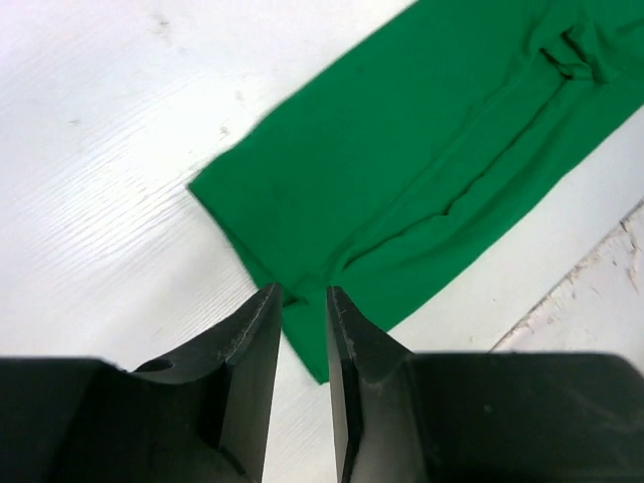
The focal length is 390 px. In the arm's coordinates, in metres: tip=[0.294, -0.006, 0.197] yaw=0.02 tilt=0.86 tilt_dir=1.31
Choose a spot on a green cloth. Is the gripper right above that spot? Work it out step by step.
Green cloth: at (374, 185)
Where the gripper would land: (244, 255)
Error right in the image ≈ 0.112 m
Error up in the image ≈ 0.059 m
Image right, in the arm's axes = (cos(yaw), sin(yaw)) = (cos(0.02), sin(0.02)) = (1.000, 0.020)
Image up, in the arm's axes = (-sin(yaw), cos(yaw)) = (-0.020, 1.000)
Move = error right × image right + error up × image up = 0.112 × (1.000, 0.020) + 0.059 × (-0.020, 1.000) = (0.111, 0.061) m
Goal = tip + move = (0.294, -0.006) + (0.111, 0.061) = (0.405, 0.055) m
Length of the move = √(0.111² + 0.061²) = 0.127 m
Lined up (within 0.02 m)? 0.127 ≥ 0.02, so no
